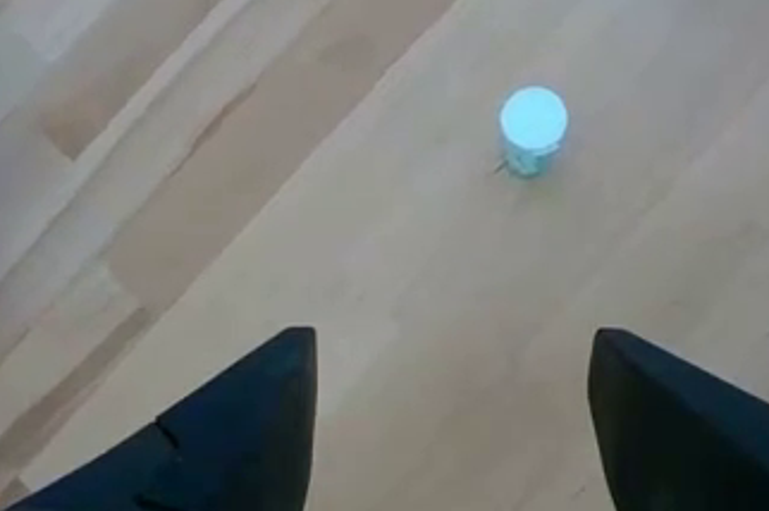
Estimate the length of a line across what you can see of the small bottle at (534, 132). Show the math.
Actual span ≈ 2.5 cm
Endpoints: (502, 132), (564, 132)
Span in the image = 564 - 502 = 62 px
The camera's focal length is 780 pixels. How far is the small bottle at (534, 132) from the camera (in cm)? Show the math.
Distance from the camera = focal length * actual span / span in the image = 780 * 2.5 / 62 = 31.5 cm
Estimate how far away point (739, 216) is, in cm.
35.5
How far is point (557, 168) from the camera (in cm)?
37.1
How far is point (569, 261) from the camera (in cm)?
36.4
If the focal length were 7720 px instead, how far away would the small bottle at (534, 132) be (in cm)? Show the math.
Distance from the camera = focal length * actual span / span in the image = 7720 * 2.5 / 62 = 311.3 cm
